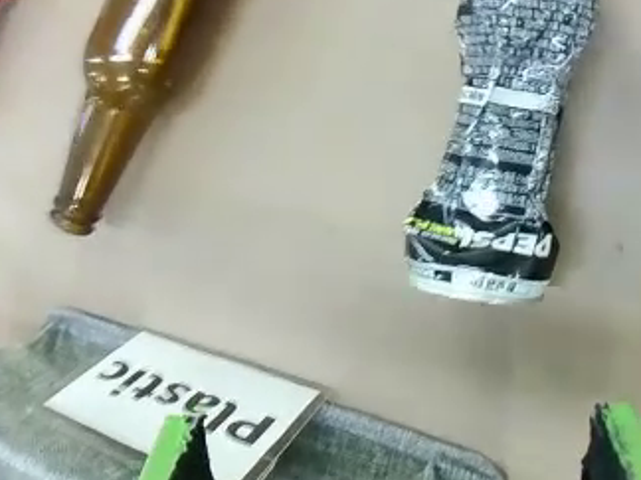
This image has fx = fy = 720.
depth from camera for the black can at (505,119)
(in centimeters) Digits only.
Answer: 24.2
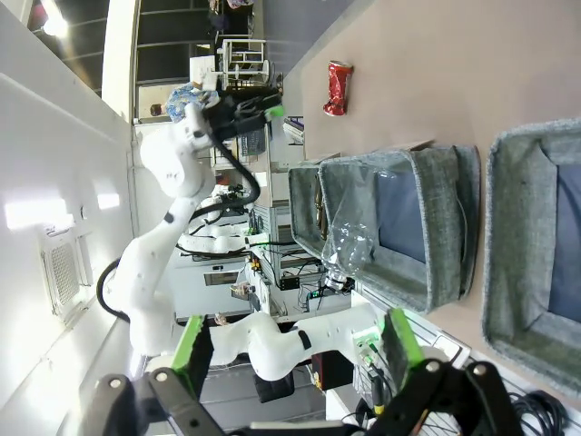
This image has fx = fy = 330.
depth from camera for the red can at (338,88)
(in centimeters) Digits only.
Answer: 68.1
